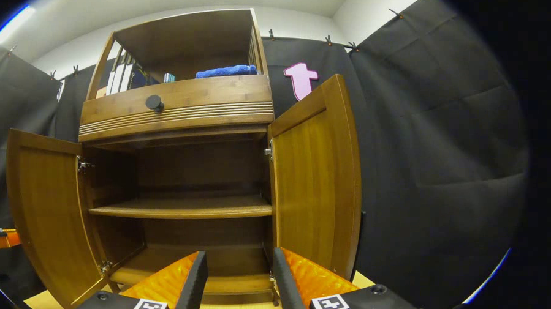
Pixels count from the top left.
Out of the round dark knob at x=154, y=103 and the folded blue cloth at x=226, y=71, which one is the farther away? the folded blue cloth
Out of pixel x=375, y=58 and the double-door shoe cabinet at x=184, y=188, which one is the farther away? pixel x=375, y=58
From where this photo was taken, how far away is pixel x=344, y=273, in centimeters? 19.5cm
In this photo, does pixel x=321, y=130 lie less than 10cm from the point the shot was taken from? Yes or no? no
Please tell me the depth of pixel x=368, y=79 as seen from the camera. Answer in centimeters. 109.1cm
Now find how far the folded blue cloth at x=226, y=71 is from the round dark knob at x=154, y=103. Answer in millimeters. 240mm
